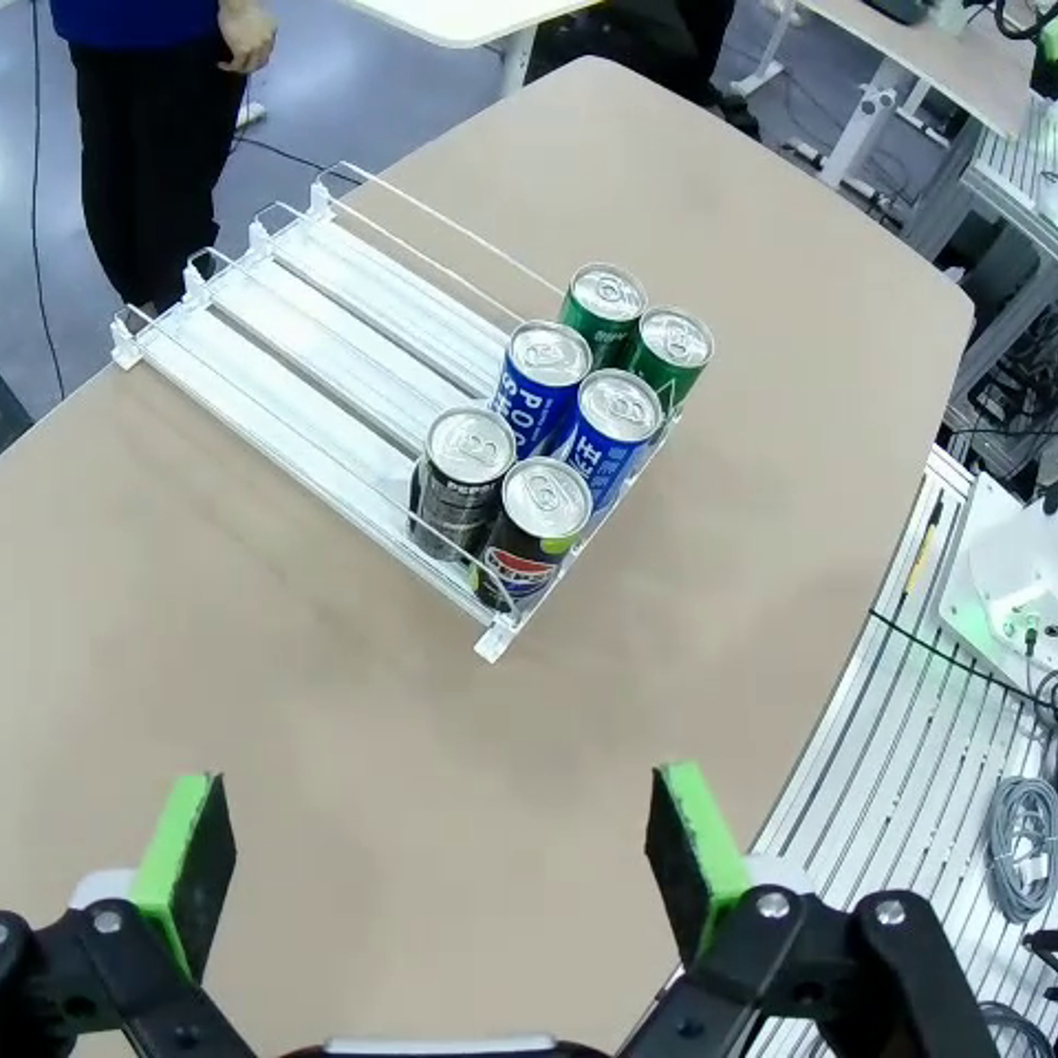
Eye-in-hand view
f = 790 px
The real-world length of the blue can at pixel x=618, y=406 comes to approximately 6.7 centimetres.
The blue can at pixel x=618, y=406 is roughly 4.2 centimetres across.
